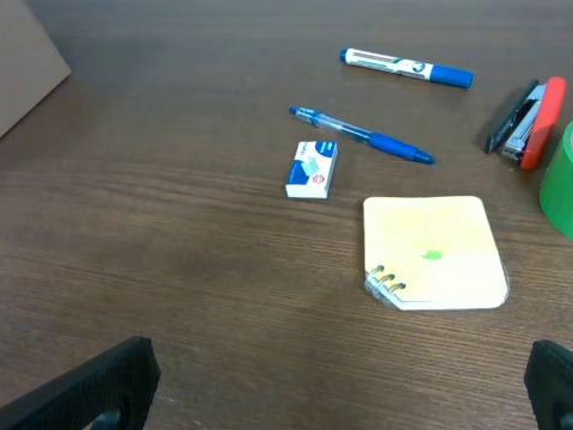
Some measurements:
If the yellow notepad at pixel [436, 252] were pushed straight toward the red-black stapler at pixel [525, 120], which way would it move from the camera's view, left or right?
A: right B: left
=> A
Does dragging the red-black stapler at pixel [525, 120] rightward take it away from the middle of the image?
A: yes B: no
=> A
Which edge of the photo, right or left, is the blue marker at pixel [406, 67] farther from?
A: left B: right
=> A
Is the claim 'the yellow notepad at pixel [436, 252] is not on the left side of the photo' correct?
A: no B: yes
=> B
